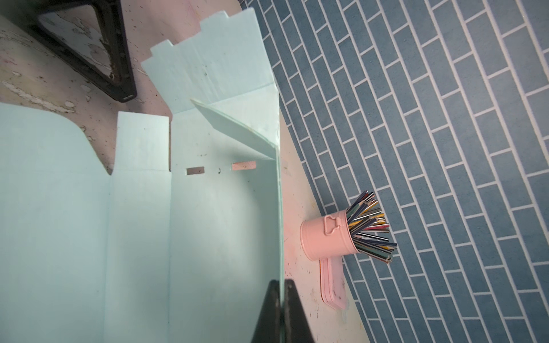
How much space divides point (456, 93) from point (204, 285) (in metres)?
0.62

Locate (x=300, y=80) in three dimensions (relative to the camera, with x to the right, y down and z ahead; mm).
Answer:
(69, -294, 614)

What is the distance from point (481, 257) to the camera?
0.48 metres

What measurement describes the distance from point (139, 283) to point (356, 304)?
70.1 centimetres

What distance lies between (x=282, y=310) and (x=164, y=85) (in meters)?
0.16

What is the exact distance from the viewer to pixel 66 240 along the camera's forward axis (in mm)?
120

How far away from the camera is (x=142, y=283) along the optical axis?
0.14m

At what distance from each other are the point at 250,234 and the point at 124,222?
9.7 centimetres

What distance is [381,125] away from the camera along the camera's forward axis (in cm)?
53.5

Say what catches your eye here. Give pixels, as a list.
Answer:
- wall (279, 208)

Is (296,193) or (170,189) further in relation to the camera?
(296,193)

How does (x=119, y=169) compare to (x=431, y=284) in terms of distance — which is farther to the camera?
(x=431, y=284)

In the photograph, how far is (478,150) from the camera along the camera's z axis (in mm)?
453

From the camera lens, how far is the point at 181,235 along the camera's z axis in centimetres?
14.1

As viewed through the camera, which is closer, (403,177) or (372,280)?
(403,177)

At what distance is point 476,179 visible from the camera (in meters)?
0.46

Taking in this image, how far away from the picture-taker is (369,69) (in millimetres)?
527

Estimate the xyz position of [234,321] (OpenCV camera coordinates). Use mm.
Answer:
(-28, 82, 119)
